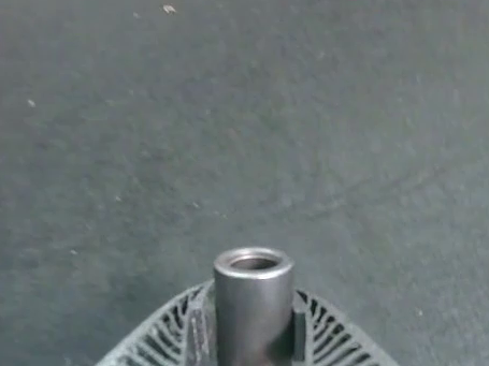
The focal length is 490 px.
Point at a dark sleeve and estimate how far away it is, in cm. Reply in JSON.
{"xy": [252, 288], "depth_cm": 11.3}
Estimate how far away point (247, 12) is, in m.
0.268
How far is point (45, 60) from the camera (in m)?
0.246
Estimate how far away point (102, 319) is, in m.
0.180
